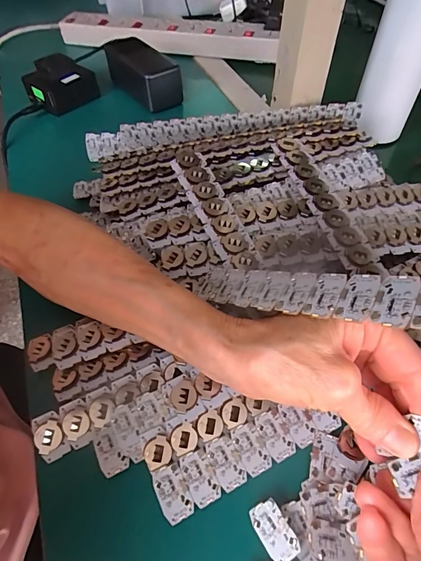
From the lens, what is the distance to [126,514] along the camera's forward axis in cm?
22.1

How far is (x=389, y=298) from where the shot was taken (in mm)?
175

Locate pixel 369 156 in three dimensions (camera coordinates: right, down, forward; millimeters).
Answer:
(146, -114, 330)

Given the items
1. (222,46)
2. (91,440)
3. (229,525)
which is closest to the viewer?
(229,525)

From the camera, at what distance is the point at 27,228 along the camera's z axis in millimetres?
264

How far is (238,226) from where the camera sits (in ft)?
0.93

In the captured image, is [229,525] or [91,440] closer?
[229,525]

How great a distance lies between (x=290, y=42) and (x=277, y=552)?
406 millimetres

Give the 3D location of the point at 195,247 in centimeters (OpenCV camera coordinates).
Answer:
(-1.2, -2.7, 28.6)

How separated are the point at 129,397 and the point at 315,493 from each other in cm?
13.0

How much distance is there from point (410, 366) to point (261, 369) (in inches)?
3.02

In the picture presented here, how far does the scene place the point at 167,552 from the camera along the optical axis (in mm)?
208

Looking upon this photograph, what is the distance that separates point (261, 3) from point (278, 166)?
0.51 m

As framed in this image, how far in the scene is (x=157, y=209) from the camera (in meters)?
0.32

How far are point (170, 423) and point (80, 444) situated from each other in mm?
62

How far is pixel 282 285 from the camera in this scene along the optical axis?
0.726ft

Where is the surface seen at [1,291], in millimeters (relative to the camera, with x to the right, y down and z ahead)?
(-733, 40, 1260)

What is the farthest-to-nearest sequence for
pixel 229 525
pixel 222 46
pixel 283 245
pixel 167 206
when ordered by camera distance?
pixel 222 46 → pixel 167 206 → pixel 283 245 → pixel 229 525

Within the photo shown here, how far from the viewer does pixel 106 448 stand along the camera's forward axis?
0.769 feet

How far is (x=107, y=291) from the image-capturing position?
9.49 inches

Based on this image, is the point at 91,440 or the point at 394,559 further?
the point at 91,440

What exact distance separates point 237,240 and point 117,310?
0.339 ft

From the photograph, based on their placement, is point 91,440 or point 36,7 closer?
point 91,440
